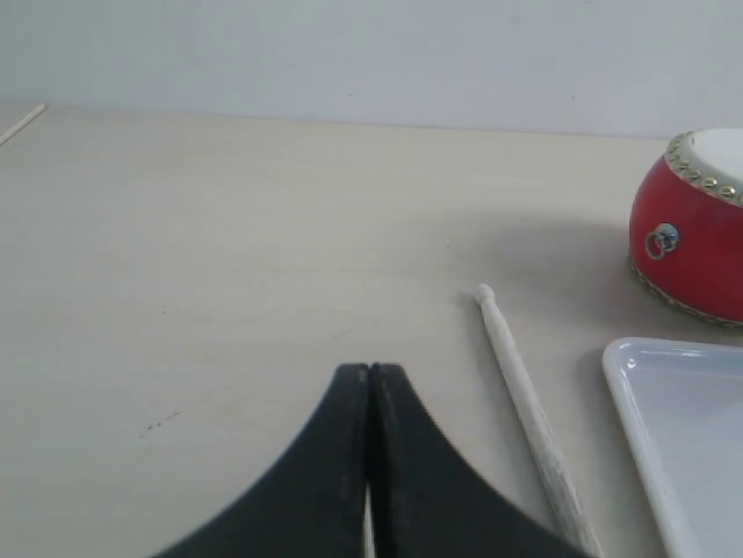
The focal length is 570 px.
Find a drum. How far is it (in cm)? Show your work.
Pixel: (697, 228)
Edges: (686, 134), (686, 308)
Apparent size = 308 - 134 = 174 px
True size ≈ 12.9 cm
Distance from the camera = focal length × true size / apparent size = 570 × 12.9 / 174 = 42.3 cm
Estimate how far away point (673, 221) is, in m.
0.403
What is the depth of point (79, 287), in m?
0.414
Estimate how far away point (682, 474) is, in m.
0.311
